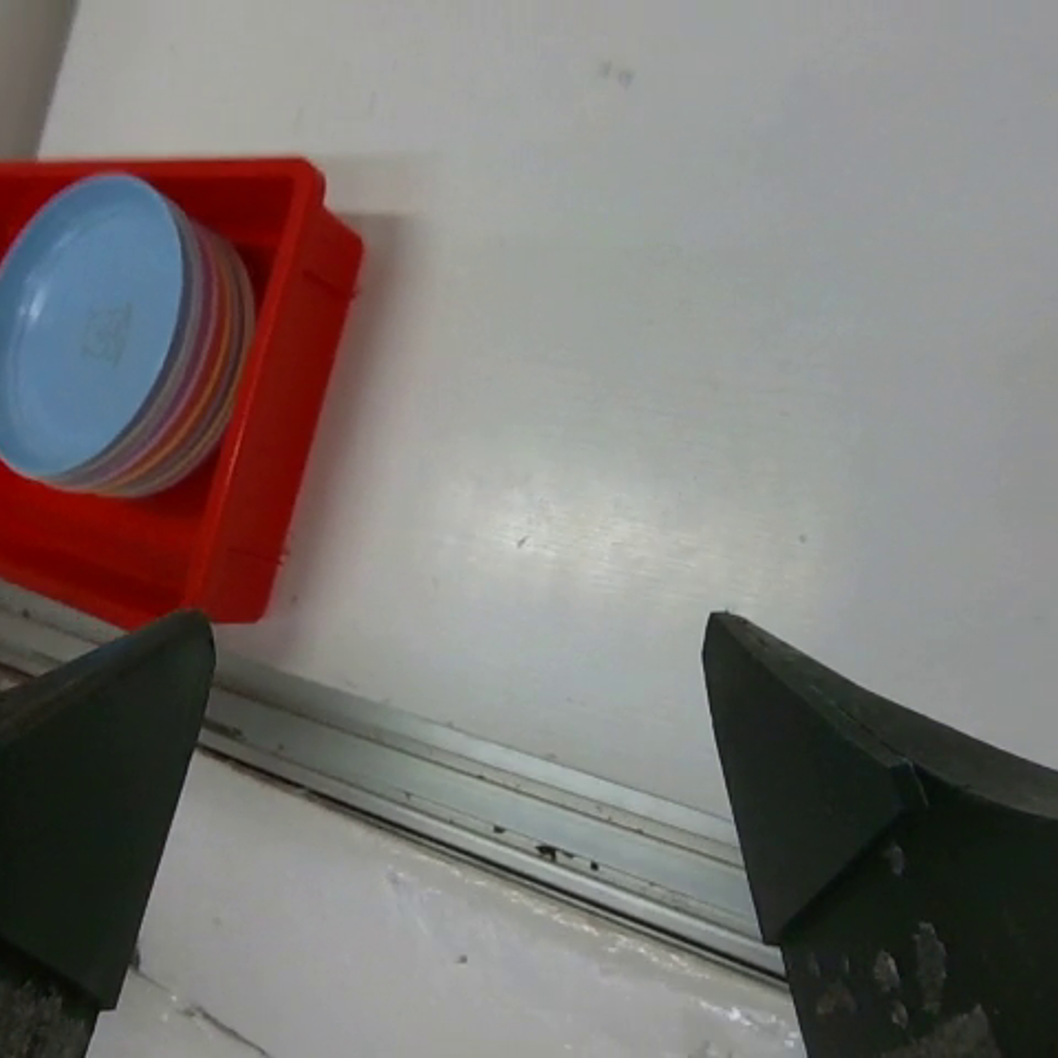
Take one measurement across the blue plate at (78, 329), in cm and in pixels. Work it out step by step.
Actual size ≈ 20.1 cm
Opposite edges: (14, 470), (143, 180)
Size in pixels = √((143 - 14)² + (470 - 180)²) = 317 px
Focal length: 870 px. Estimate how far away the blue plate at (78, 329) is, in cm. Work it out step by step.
Depth = focal length × actual size / size in pixels = 870 × 20.1 / 317 = 55.2 cm
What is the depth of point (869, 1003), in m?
0.086
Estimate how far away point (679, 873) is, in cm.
41.3
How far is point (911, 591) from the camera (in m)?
0.380
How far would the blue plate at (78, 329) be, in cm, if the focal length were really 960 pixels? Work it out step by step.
Depth = focal length × actual size / size in pixels = 960 × 20.1 / 317 = 60.9 cm
